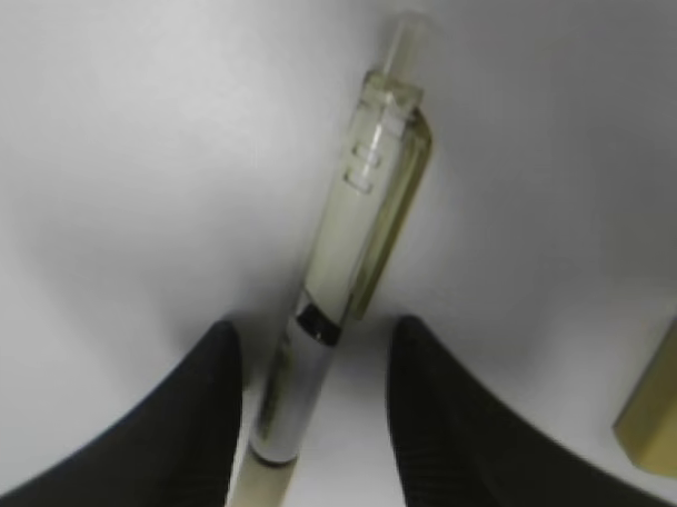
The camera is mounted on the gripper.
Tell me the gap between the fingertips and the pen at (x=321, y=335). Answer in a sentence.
Measured at the fingertips, my distance to the pen at (x=321, y=335) is 16 millimeters.
